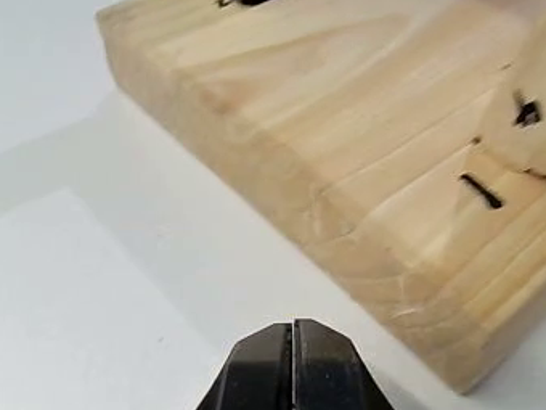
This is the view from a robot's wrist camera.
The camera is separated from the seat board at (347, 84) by 5.0 inches.
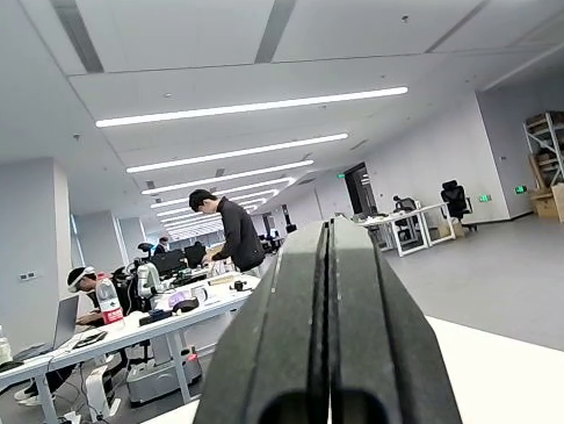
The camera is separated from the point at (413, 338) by 2.3 inches.
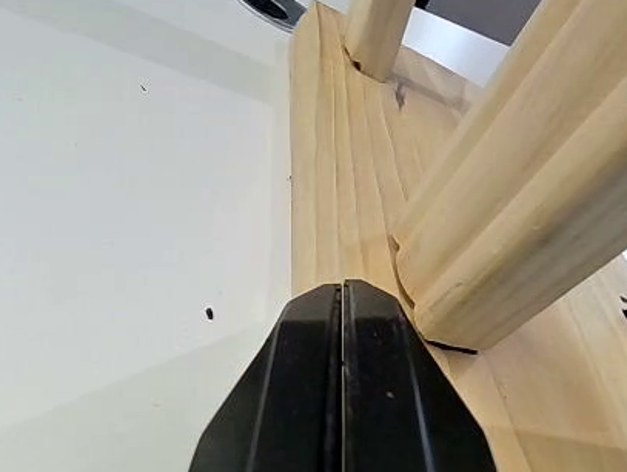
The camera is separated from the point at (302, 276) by 4.7 inches.
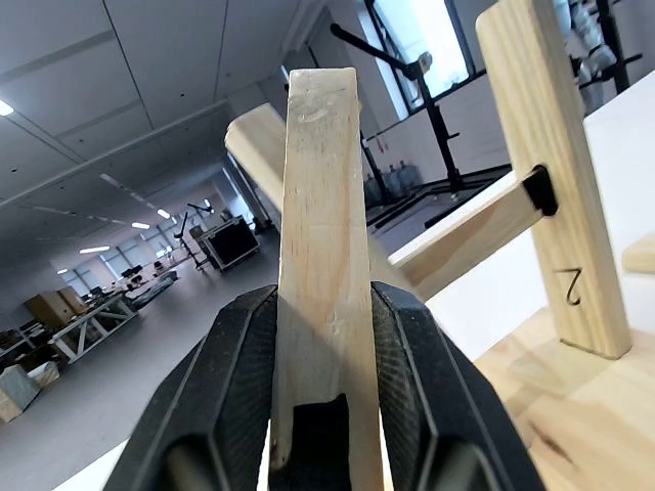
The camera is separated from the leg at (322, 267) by 3.7 inches.
